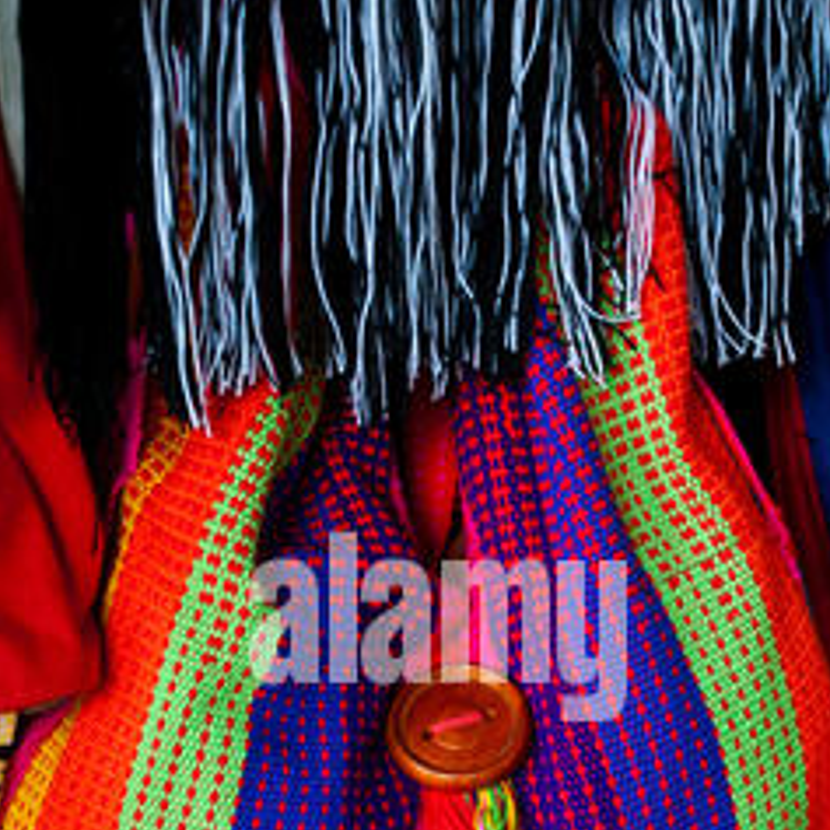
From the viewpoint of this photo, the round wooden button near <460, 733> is 0.646 m away.
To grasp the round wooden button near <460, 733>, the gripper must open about 0.045 m.
